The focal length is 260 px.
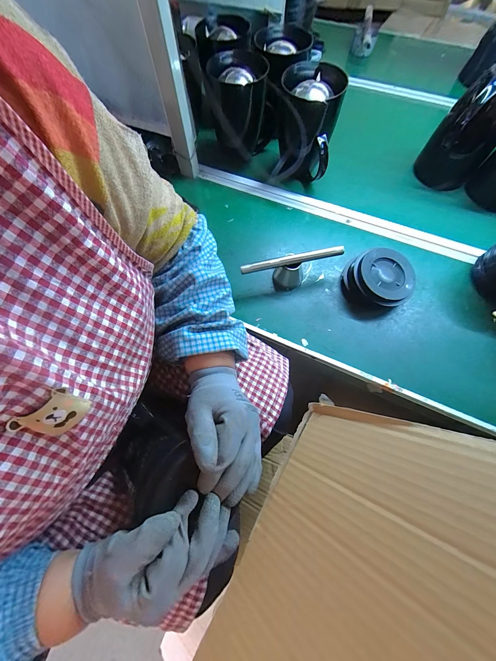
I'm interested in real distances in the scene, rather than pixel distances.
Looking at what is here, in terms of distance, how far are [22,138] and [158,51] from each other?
500mm

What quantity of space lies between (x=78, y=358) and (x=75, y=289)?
0.054 metres

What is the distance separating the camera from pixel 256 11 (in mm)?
788

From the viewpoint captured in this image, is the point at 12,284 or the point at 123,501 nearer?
the point at 12,284

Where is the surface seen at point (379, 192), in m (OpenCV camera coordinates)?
(0.373, -0.397, 0.743)

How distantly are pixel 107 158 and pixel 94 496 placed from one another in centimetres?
36.0

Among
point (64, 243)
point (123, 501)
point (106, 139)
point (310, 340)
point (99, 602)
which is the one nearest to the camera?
point (64, 243)

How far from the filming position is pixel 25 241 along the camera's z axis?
0.514 feet

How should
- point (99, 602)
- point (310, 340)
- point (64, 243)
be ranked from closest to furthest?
1. point (64, 243)
2. point (99, 602)
3. point (310, 340)

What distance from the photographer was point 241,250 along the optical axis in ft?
1.942

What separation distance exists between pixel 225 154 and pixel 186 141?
0.213 meters

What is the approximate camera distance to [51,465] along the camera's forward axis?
0.646 ft

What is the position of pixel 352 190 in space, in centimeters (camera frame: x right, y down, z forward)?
(28.7, -39.1, 71.8)

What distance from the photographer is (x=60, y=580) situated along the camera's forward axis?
0.238 meters

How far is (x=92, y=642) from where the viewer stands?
890 mm

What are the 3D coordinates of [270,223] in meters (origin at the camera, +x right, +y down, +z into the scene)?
(0.052, -0.256, 0.610)

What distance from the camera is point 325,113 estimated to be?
0.582 metres

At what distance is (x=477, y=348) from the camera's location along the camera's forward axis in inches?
19.91

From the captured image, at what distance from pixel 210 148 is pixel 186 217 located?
0.620m

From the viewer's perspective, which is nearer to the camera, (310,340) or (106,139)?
(106,139)

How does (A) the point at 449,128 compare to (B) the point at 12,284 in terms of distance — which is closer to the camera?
(B) the point at 12,284

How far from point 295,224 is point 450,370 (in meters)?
0.433

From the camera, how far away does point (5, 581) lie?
230 millimetres
